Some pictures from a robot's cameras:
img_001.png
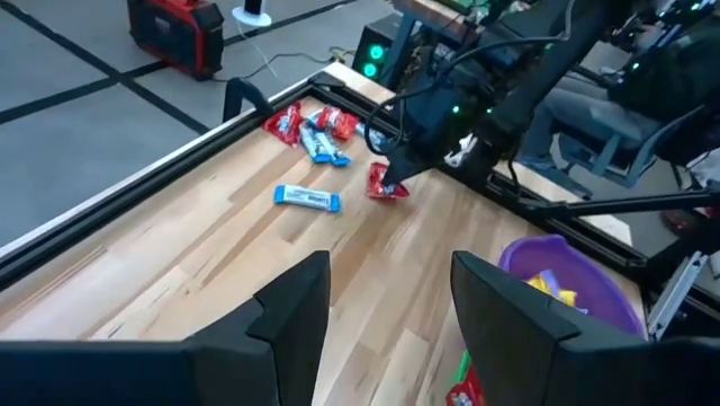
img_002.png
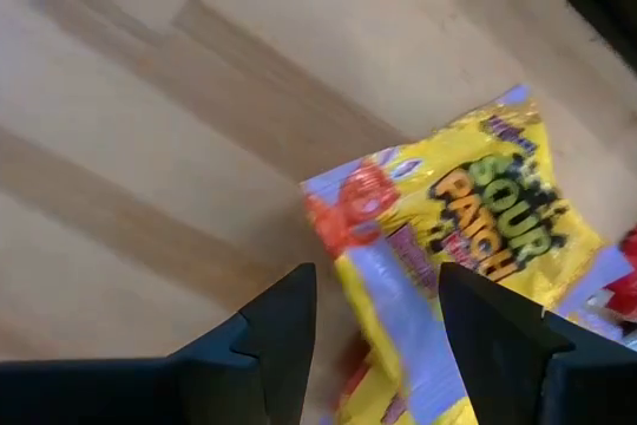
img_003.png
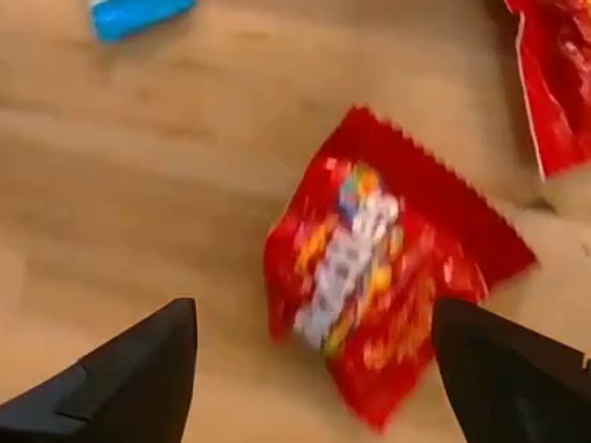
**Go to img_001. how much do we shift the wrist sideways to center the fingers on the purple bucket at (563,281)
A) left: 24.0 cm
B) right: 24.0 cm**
B

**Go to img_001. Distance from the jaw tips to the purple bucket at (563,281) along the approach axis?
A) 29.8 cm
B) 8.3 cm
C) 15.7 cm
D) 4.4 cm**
A

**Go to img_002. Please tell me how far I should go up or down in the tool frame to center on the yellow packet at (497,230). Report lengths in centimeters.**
up: 1.2 cm

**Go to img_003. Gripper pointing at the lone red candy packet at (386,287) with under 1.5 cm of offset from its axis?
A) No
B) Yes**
A

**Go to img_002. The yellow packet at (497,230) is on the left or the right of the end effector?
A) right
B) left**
A

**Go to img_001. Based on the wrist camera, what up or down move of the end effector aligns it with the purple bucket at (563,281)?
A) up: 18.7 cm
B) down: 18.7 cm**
B

